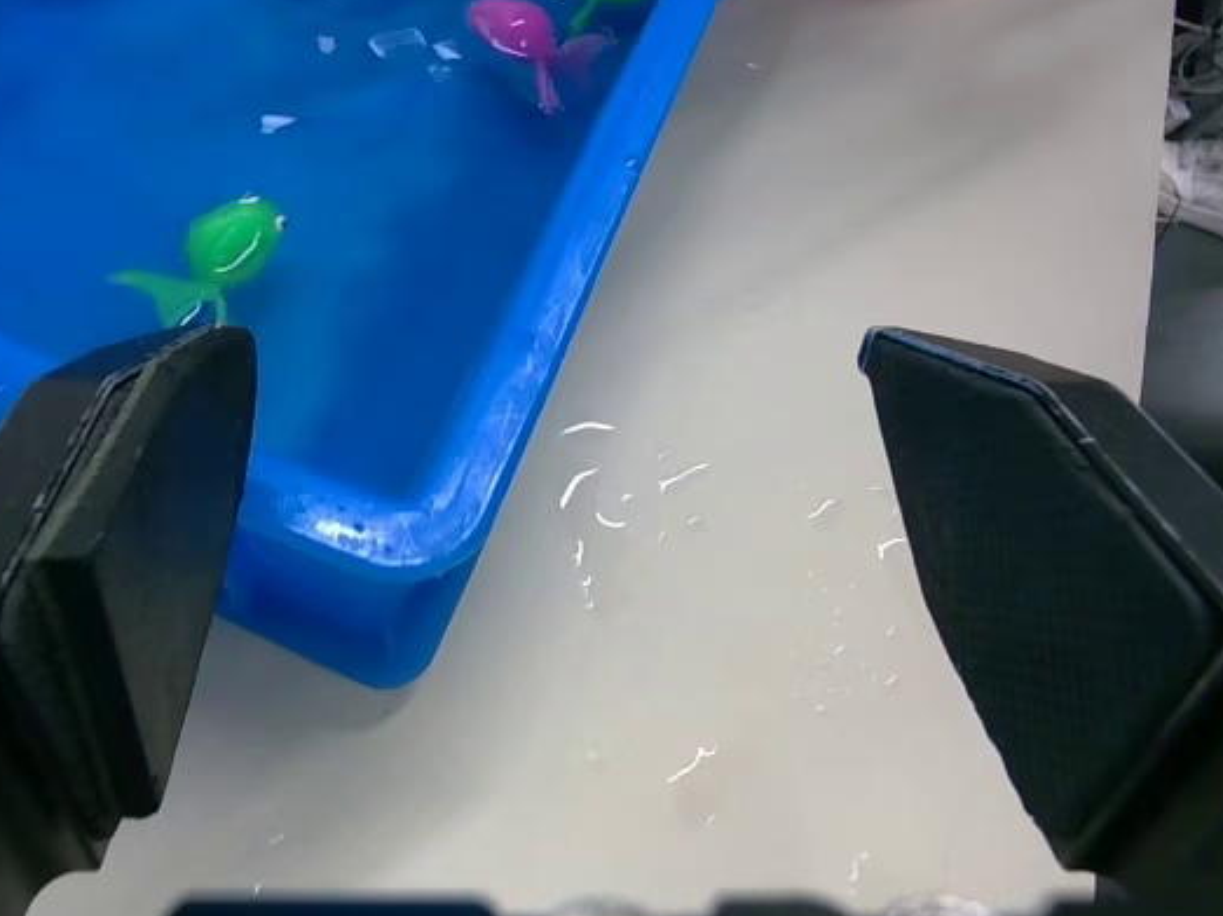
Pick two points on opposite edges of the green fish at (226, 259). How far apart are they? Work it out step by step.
Physical span ≈ 3.5 cm
Edges: (157, 306), (285, 220)
Span in pixels = √((285 - 157)² + (306 - 220)²) = 154 px
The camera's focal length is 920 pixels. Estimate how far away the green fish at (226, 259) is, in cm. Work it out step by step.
Depth = focal length × physical span / span in pixels = 920 × 3.5 / 154 = 20.9 cm
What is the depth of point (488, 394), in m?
0.127
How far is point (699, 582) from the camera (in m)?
0.202
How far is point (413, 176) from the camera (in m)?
0.227
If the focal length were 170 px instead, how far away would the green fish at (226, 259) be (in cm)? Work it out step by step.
Depth = focal length × physical span / span in pixels = 170 × 3.5 / 154 = 3.9 cm
